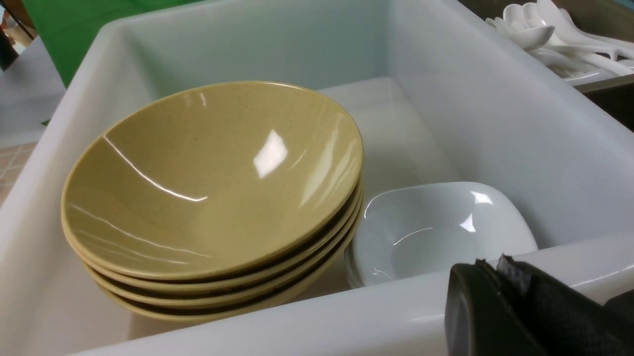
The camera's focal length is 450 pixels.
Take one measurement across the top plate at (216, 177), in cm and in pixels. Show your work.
Real span ≈ 21.0 cm
Edges: (61, 211), (362, 151)
Apparent span = √((362 - 61)² + (211 - 151)²) = 307 px
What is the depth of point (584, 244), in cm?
21.4
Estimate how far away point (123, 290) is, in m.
0.280
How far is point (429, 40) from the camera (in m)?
0.496
